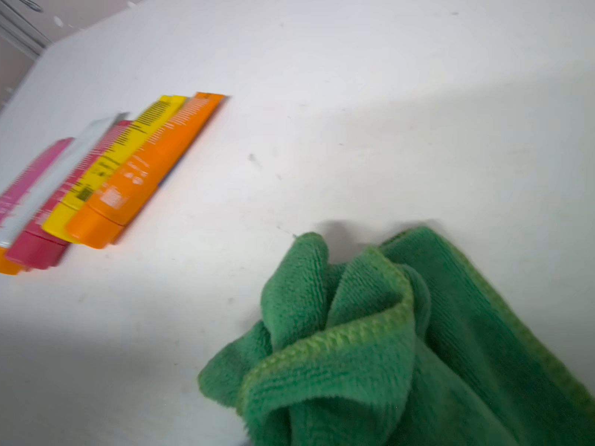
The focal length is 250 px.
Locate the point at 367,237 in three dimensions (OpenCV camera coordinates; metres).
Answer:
(0.033, 0.006, 0.113)

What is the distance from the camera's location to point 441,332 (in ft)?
0.267

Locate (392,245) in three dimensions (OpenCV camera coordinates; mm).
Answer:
(38, 8, 97)

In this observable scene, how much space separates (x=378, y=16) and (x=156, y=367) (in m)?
0.220

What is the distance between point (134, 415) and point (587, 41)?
270 millimetres

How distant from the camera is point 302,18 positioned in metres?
0.165

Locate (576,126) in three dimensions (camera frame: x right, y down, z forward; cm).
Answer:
(11.1, -3.6, 9.3)

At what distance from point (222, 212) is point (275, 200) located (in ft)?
0.112

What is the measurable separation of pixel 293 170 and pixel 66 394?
0.186 m

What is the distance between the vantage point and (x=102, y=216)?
0.163 meters

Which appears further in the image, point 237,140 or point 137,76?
point 137,76

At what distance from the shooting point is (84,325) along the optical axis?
16.6cm

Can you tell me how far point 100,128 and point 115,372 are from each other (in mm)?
195

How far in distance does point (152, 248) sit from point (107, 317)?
0.048 metres

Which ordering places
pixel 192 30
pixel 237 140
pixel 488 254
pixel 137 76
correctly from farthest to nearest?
1. pixel 137 76
2. pixel 192 30
3. pixel 237 140
4. pixel 488 254

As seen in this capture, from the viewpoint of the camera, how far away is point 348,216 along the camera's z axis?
0.390 ft

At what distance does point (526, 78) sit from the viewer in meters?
0.104

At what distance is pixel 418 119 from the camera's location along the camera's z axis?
117mm

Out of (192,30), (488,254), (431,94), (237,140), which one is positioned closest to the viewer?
(488,254)

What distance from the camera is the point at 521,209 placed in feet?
0.306

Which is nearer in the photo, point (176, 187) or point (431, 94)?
point (431, 94)

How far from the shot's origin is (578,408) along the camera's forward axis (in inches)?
2.59

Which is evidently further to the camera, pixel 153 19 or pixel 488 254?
pixel 153 19
